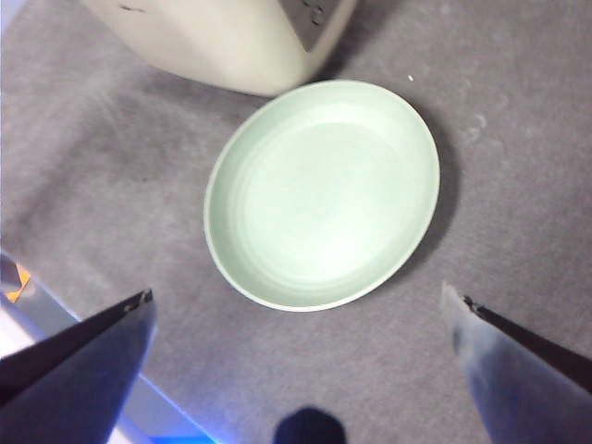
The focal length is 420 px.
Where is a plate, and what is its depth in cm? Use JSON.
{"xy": [321, 194], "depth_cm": 35.2}
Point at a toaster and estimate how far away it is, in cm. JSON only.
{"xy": [253, 46], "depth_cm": 33.1}
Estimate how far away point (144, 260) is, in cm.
40.5
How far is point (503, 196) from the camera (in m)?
0.296
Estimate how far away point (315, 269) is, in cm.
33.3
